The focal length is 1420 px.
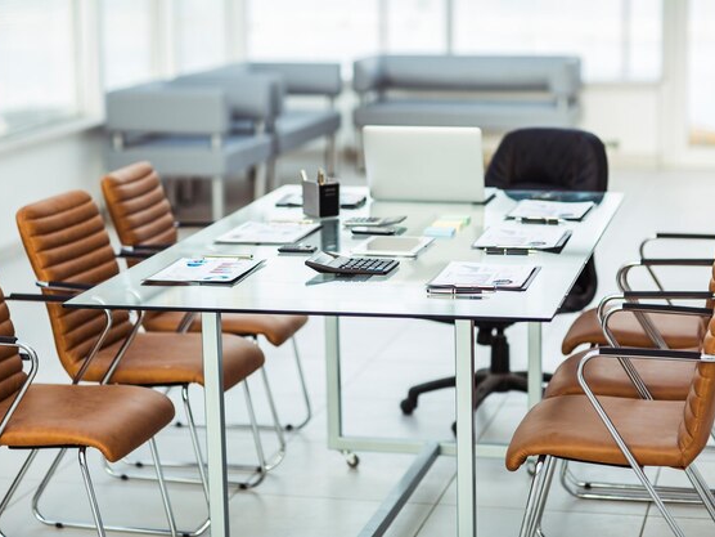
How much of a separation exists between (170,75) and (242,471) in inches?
255

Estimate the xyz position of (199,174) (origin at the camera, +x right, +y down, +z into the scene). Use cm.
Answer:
(-99, -59, 894)

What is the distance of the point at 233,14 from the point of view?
38.9 ft

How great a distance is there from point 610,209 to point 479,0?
23.1ft

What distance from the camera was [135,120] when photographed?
898 centimetres

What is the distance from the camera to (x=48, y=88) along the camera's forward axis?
8.99 metres

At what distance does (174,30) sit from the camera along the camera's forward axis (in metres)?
10.8

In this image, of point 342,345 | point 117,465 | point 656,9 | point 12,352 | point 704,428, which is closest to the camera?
point 704,428

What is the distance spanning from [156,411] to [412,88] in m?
7.68

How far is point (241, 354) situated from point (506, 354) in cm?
124

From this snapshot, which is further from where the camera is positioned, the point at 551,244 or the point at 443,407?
the point at 443,407

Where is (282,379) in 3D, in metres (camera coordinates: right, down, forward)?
(-0.31, 0.45, 5.79)

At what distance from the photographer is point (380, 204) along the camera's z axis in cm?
507

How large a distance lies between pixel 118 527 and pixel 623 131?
779 centimetres

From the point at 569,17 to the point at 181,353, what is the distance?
7.74 metres

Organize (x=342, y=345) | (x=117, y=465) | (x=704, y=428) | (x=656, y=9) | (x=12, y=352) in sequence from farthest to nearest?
(x=656, y=9) → (x=342, y=345) → (x=117, y=465) → (x=12, y=352) → (x=704, y=428)

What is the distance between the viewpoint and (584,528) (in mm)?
4194

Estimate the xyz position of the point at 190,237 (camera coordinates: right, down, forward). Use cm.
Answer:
(-54, -10, 458)

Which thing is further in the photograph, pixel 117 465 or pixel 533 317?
pixel 117 465

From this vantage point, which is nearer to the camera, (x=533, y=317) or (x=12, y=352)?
(x=533, y=317)

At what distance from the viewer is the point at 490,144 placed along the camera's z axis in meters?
11.0

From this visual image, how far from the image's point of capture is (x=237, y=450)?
4.96 m

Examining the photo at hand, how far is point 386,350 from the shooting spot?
20.3 ft
